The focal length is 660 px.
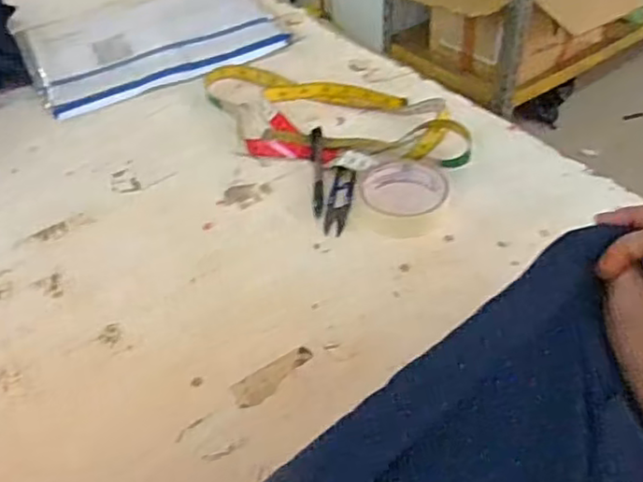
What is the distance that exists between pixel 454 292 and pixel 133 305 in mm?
266

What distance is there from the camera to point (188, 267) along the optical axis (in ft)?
1.886

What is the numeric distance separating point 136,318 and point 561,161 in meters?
0.424

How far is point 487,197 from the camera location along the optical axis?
0.608 m

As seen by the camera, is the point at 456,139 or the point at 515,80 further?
the point at 515,80

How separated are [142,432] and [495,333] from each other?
0.841 feet

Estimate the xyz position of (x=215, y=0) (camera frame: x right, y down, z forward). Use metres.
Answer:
(-0.153, -0.347, 0.946)

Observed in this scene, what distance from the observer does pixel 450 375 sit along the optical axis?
15.05 inches

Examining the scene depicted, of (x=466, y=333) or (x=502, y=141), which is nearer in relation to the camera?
(x=466, y=333)

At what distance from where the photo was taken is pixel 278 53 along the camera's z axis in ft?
2.712

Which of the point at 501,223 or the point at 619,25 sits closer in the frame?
the point at 501,223

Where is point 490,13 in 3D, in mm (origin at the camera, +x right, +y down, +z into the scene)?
(431, -581, 1675)

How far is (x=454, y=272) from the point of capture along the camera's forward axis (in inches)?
21.57

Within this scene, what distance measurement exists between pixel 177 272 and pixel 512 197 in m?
0.311

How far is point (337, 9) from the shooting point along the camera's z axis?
214.0 cm

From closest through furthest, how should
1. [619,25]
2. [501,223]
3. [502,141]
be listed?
[501,223]
[502,141]
[619,25]

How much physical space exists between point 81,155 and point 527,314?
509 mm

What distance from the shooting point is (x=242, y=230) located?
603 millimetres

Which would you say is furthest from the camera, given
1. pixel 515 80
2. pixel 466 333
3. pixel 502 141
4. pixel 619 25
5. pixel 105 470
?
pixel 619 25

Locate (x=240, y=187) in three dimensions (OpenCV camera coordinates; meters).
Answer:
(-0.080, -0.053, 0.653)

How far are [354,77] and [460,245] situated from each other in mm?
310

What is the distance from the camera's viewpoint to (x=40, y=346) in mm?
522

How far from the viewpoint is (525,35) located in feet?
5.422
